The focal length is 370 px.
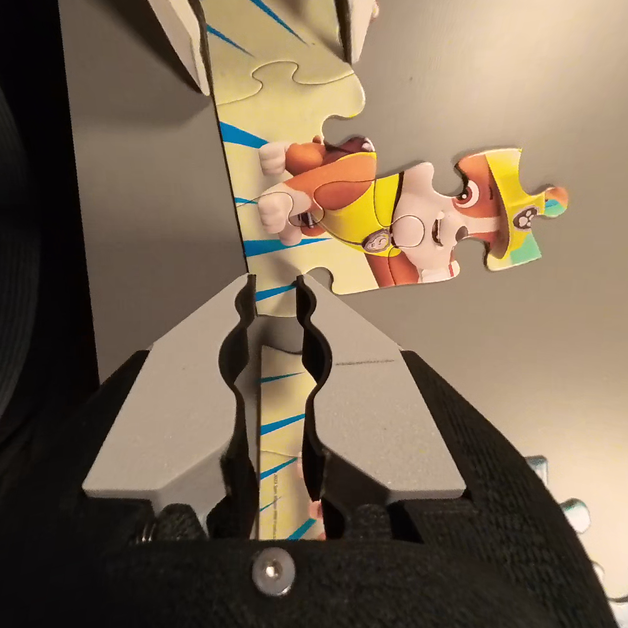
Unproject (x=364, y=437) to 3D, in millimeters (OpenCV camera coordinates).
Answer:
(9, 24, 75)

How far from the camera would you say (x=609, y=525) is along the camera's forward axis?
0.17 m

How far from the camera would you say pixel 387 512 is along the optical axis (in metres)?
0.06

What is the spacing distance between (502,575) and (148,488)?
5.6cm

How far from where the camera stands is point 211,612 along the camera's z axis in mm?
45

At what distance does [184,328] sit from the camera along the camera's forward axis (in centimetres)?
10.0

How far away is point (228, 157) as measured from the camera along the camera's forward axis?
0.15 meters

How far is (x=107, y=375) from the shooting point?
0.15m

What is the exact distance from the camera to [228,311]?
0.11 m

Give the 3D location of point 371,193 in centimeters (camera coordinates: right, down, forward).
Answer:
(2.2, -5.0, 15.7)

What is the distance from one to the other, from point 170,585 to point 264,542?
1.3 cm

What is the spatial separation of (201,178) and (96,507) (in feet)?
0.43

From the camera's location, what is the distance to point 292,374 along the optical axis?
0.517ft

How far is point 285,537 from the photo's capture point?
0.16 m

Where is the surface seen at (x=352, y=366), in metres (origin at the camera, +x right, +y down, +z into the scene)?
(0.008, 0.013, 0.092)

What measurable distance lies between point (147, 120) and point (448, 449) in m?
0.16

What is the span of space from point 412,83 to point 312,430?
5.83 inches
